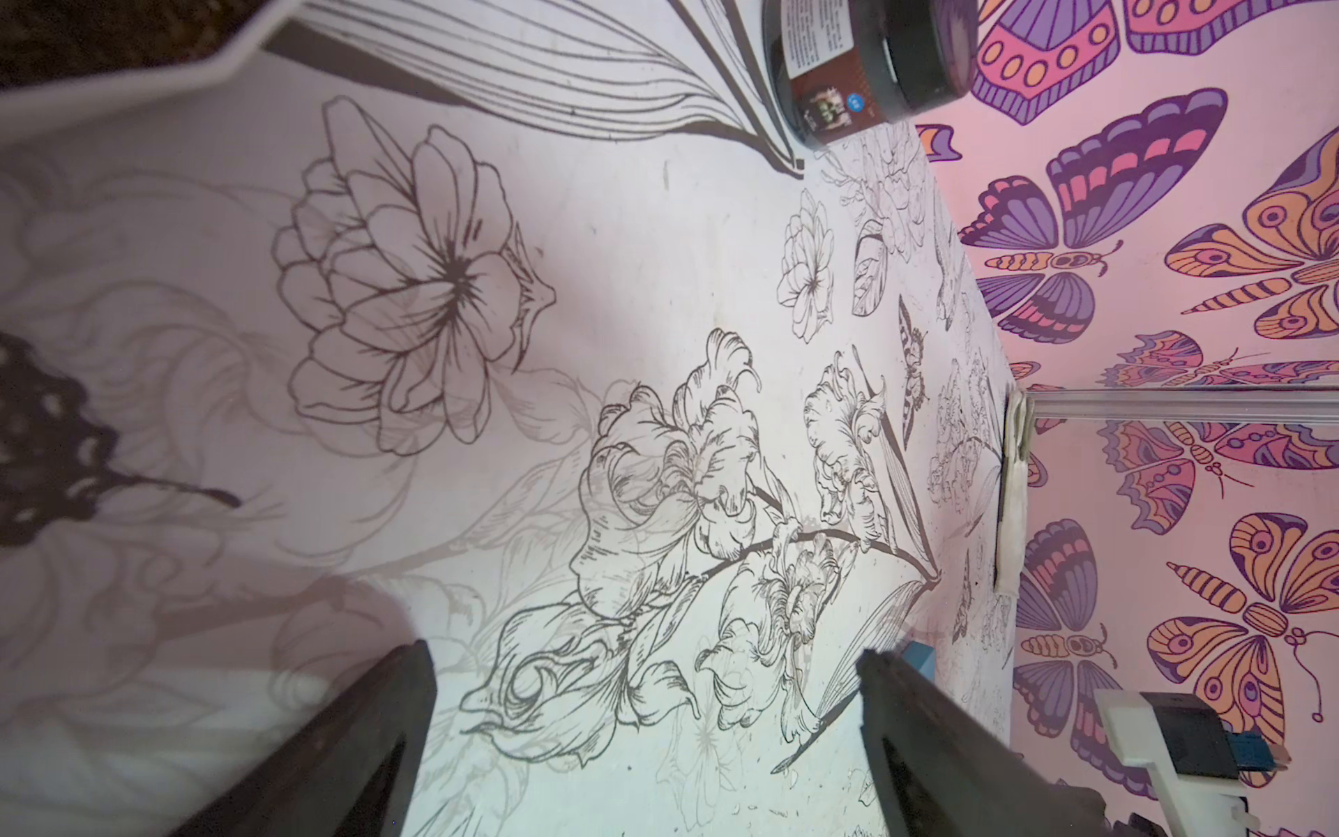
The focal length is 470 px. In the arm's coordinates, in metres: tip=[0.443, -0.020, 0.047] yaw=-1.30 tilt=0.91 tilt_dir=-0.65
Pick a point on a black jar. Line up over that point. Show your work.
Black jar: pixel (867, 62)
Where the gripper would land: (557, 625)
Offset right in the picture: about 0.102 m
Offset up in the picture: about 0.168 m
Picture right, in the arm's axes = (cos(yaw), sin(yaw)) = (cos(-1.30), sin(-1.30)) = (0.267, -0.964)
Picture up, in the arm's axes = (-sin(yaw), cos(yaw)) = (0.964, 0.267)
Move = offset right * picture right + offset up * picture up = 0.102 * (0.267, -0.964) + 0.168 * (0.964, 0.267) = (0.189, -0.053) m
Goal = tip + move = (0.443, -0.020) + (0.189, -0.053) = (0.632, -0.073) m
Length of the move = sqrt(0.189^2 + (-0.053)^2) = 0.196 m
Lined up before moving (within 0.02 m)? 0.196 >= 0.02, so no
